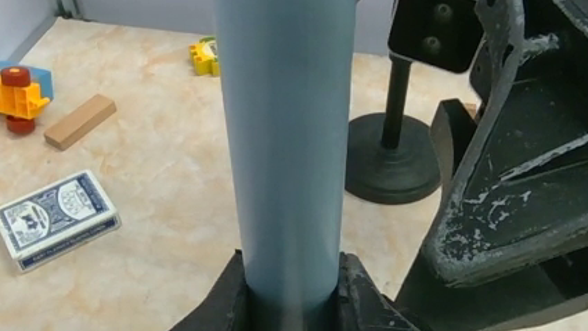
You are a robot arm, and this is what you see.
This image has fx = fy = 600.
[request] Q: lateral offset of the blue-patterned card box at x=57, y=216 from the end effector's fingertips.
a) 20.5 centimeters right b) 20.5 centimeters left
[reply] b)
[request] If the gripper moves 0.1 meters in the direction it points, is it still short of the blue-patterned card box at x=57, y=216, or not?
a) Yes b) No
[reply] a)
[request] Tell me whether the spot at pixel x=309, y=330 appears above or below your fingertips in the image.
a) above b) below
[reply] b)
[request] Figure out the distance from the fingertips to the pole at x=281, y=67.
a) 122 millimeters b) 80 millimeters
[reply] b)
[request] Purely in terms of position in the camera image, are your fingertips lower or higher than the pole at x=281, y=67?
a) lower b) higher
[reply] a)
